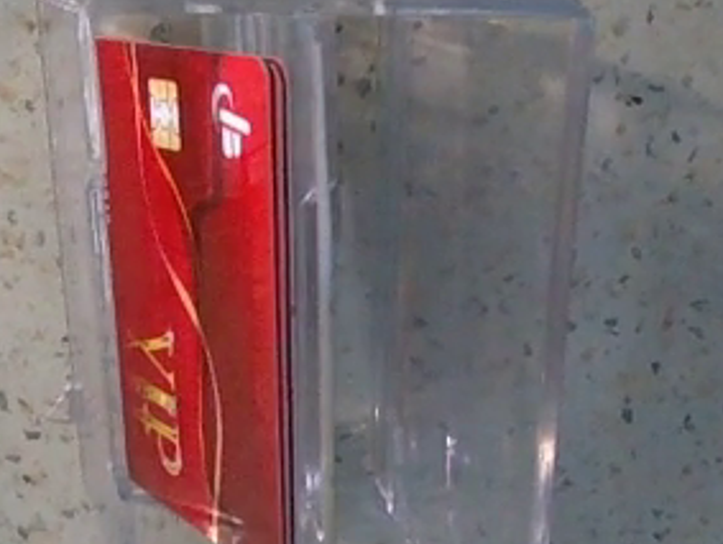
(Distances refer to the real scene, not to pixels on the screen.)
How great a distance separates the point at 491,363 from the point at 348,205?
0.044 metres

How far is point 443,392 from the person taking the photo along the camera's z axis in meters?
0.205

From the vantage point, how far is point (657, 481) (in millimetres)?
214

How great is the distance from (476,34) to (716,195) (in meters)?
0.056

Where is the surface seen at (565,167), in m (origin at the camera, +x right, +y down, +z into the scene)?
(0.038, -0.019, 0.188)

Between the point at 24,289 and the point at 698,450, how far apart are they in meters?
0.143

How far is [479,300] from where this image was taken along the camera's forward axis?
0.199 m

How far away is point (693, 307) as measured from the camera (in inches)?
7.94

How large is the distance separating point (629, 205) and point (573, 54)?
0.105 feet

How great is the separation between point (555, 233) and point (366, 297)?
0.038 metres

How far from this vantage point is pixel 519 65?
7.27 inches

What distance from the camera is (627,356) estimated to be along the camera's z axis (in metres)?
0.205

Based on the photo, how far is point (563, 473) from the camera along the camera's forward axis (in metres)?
0.212

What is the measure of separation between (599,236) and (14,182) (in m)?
0.113

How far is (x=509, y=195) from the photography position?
7.60 inches

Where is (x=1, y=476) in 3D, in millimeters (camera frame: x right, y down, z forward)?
(-77, 44, 209)

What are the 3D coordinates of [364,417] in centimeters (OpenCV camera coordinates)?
(0.0, 3.0, 20.7)

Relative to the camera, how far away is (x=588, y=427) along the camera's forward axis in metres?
0.209

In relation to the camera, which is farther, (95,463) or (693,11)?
(95,463)
